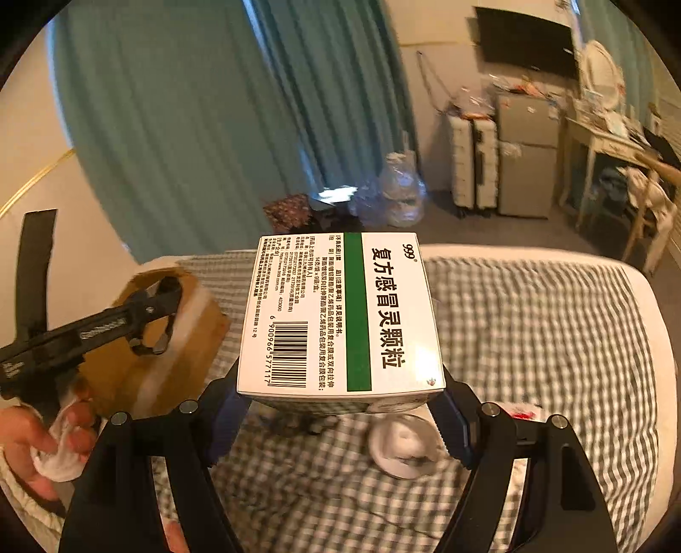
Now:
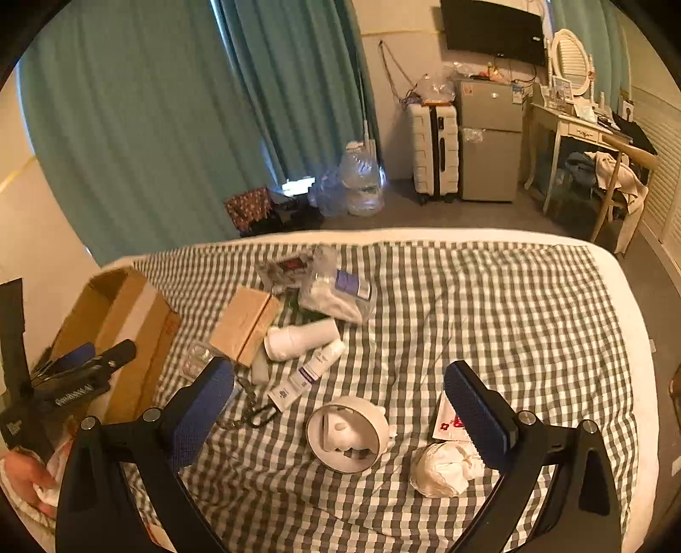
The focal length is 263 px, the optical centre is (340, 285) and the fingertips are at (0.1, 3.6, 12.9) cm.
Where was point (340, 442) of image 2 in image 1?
[402, 450]
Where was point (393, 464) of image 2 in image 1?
[448, 471]
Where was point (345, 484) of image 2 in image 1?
[402, 490]
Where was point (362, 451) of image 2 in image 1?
[421, 459]
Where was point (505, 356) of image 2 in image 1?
[550, 371]
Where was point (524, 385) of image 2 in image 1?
[565, 398]
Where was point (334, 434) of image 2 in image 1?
[396, 442]
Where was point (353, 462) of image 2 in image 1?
[410, 469]
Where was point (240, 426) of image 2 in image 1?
[297, 433]
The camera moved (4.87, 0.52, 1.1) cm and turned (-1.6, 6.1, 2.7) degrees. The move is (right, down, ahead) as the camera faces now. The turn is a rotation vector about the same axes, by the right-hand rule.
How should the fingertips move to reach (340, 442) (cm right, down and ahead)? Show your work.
Match in image 1: (402, 450)
Lens distortion: too large to triangulate
Depth by eye ≈ 23.6 cm
Right of the camera ≈ 0.1 cm
Down from the camera ≈ 16.2 cm
Offset = (right, down, depth) - fingertips = (0.1, 16.2, 23.6) - (0.1, 3.6, 12.9) = (0.0, 12.6, 10.7) cm
Between the fingers? no
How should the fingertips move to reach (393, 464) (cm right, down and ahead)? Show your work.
Match in image 1: (448, 471)
Lens distortion: too large to triangulate
Depth by eye ≈ 22.5 cm
Right of the camera ≈ 5.6 cm
Down from the camera ≈ 18.8 cm
Offset = (right, down, depth) - fingertips = (5.6, 18.8, 22.5) - (0.1, 3.6, 12.9) = (5.5, 15.2, 9.6) cm
Between the fingers? no
